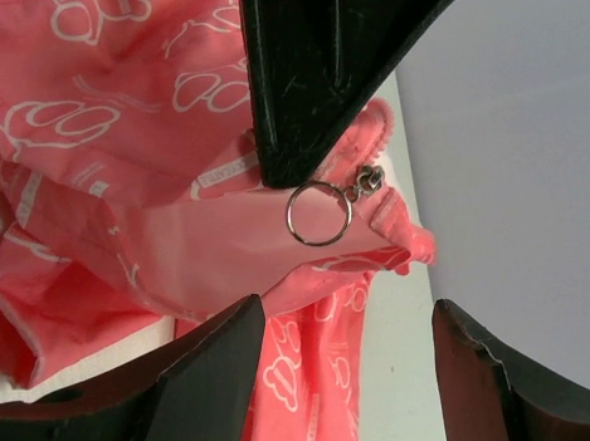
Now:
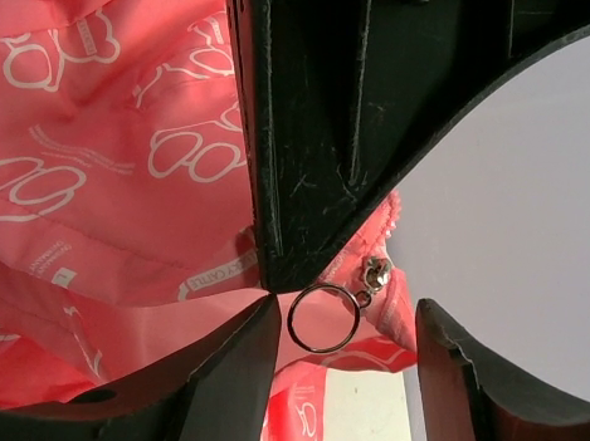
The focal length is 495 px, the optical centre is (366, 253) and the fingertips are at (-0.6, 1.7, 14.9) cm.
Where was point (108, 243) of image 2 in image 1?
[136, 163]
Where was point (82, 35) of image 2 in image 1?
out of view
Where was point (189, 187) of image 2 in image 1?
[206, 116]
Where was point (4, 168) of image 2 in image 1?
[51, 109]
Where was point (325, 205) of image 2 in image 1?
[314, 105]
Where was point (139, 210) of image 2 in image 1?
[164, 139]
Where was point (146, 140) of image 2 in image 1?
[171, 82]
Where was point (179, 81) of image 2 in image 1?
[202, 33]
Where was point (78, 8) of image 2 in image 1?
out of view
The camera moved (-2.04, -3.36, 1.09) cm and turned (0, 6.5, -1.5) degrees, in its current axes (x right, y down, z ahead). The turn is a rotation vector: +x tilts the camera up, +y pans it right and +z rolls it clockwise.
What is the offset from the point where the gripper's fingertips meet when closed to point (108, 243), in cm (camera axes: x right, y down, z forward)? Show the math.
Match in image 1: (136, 163)
Lens distortion: small
Without the rotation = (136, 163) rotated by (0, -6.5, 1.5) degrees = (66, 150)
Disparity in y = 150 − 243 = -93 px
Pixels from centre = 150 − 253 = -103 px
Depth = (focal length × move down − pixels from centre × move ahead) / disparity = (495 × (-3.36) − (-103) × 1.09) / (-93) = (-1663.2 − (-112.27)) / (-93) = -1550.93 / (-93) = 16.7 cm
Right of the camera = (x − centre x) × depth / focal length = (108 − 366) × 16.7 / 495 = -8.7 cm
Down from the camera = (y − centre y) × depth / focal length = (243 − 253) × 16.7 / 495 = -0.3 cm
Offset = (right, down, depth) − fingertips = (-8.7, -0.3, 16.7) − (-0.6, 1.7, 14.9) = (-8.1, -2.0, 1.8) cm
Between the fingers? no
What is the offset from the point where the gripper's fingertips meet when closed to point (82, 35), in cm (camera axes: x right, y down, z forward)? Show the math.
Match in image 1: out of view, so can't triangulate
Estimated depth ≈ 21.2 cm
Right of the camera ≈ -12.4 cm
Down from the camera ≈ -9.5 cm
Offset = (right, down, depth) − fingertips = (-12.4, -9.5, 21.2) − (-0.6, 1.7, 14.9) = (-11.8, -11.2, 6.3) cm
Between the fingers? no
